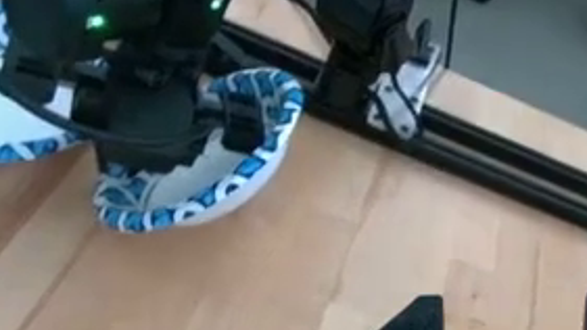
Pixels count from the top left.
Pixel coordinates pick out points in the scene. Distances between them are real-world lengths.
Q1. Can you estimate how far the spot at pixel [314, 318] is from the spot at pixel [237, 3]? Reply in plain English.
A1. A straight line from the spot at pixel [237, 3] to the spot at pixel [314, 318] would be 41.6 cm long.

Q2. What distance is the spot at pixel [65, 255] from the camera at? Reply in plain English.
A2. In camera coordinates, the spot at pixel [65, 255] has a depth of 54.6 cm.

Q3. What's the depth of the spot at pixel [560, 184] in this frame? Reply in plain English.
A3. From where the picture was taken, the spot at pixel [560, 184] is about 72.2 cm away.

